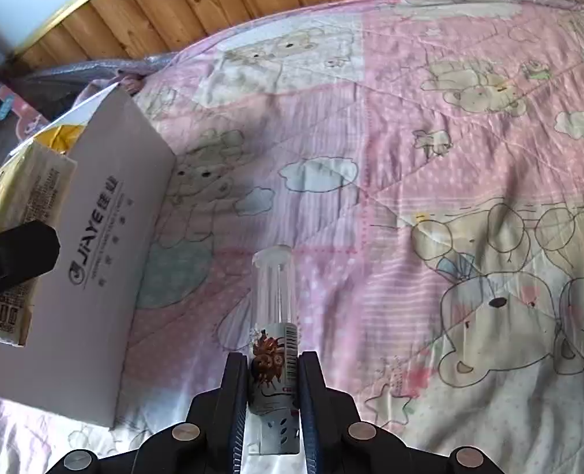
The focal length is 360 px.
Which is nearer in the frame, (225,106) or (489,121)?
(489,121)

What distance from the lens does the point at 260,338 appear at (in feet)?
0.393

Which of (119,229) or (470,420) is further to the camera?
(119,229)

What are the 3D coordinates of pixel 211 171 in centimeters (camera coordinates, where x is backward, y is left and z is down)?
(-36.0, 8.2, -6.9)

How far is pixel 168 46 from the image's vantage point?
23.81 inches

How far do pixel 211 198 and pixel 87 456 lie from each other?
11.64 inches

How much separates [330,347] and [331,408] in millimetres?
138

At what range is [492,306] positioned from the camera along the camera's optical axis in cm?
19.4

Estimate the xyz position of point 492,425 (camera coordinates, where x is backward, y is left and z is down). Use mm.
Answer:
(-155, -114, 101)

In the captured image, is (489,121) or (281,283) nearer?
(281,283)

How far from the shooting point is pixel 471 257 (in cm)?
21.7

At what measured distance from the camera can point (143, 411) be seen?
0.231m

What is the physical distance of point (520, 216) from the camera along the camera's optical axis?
0.220m

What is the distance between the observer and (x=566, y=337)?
16.4 cm

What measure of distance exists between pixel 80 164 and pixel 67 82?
23.37 inches

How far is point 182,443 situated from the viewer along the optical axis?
2.56 inches

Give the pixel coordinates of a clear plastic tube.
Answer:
(273, 315)

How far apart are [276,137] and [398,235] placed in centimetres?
17.4
